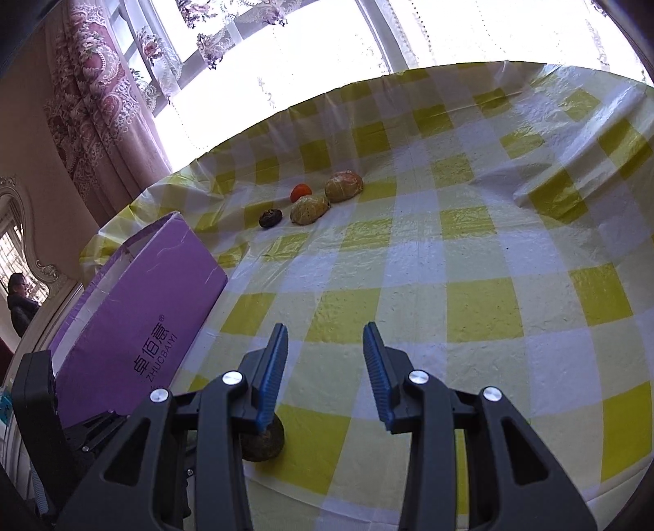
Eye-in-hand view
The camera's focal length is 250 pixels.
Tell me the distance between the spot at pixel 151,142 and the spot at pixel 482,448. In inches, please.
30.8 inches

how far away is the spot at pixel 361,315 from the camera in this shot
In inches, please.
8.0 inches

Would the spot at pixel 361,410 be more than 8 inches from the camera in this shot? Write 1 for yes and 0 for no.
0

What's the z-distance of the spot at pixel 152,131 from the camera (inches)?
20.0 inches

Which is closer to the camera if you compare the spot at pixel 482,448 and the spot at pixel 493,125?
the spot at pixel 482,448

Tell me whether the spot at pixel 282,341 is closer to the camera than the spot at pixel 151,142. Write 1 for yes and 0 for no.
1

